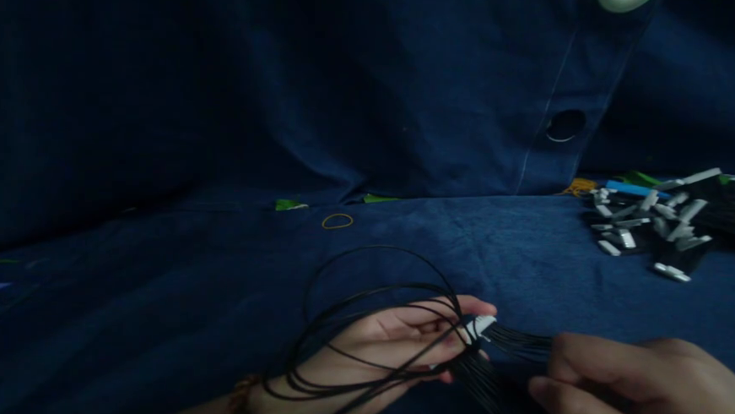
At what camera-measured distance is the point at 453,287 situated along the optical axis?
0.812 ft

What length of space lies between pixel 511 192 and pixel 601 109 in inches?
6.78

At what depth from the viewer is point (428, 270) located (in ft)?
0.91

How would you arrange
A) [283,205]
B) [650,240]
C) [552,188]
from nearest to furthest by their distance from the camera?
[650,240] → [552,188] → [283,205]

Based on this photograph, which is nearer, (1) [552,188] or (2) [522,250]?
(2) [522,250]

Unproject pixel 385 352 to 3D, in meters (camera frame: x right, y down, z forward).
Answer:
(0.009, 0.101, 0.129)

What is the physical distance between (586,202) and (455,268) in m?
0.28

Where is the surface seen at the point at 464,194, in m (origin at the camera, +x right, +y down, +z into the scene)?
(0.151, -0.027, 0.407)

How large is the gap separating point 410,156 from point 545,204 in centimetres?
22.7

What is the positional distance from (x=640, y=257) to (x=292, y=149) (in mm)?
487

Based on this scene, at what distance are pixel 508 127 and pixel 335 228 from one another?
0.972 feet

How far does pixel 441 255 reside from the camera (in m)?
0.30

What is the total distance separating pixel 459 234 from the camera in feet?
1.09

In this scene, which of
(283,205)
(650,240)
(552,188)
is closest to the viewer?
(650,240)

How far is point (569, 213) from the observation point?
1.130ft

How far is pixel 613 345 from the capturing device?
0.286 ft

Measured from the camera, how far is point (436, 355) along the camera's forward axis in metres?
0.12

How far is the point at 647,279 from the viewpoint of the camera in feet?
0.68

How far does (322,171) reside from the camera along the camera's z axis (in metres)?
0.45

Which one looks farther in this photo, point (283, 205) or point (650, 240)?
point (283, 205)

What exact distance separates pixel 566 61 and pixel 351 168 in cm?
31.8

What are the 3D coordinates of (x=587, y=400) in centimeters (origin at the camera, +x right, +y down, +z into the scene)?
(8.7, 10.3, 7.9)

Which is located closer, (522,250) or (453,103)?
(522,250)
